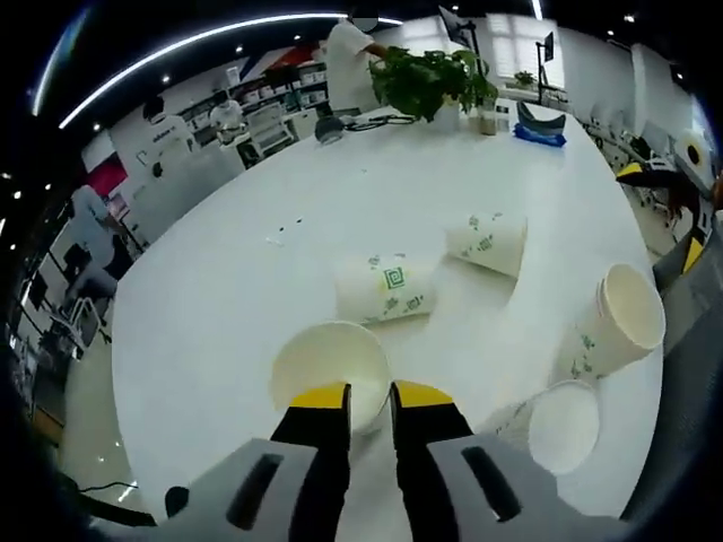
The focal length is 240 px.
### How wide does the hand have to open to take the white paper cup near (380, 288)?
2.2 inches

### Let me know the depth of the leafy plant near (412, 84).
20.1 inches

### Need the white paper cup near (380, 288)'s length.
3.3 inches

